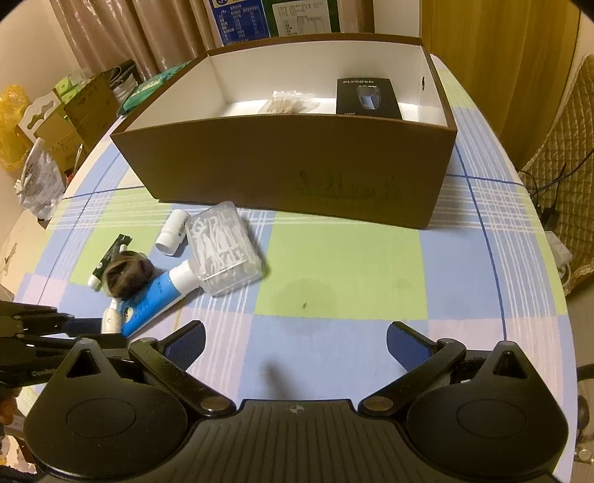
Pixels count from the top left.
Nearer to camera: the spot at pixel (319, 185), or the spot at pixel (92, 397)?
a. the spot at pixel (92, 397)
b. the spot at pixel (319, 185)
a
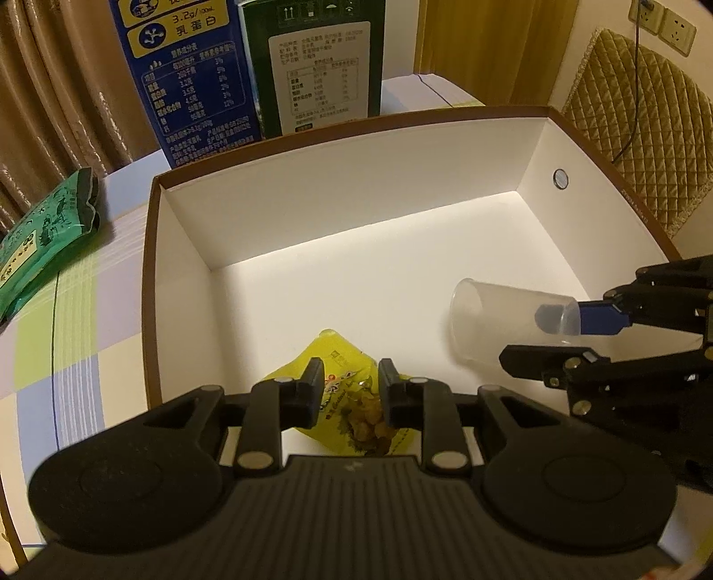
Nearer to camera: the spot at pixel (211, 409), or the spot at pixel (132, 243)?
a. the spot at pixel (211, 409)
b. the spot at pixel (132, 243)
a
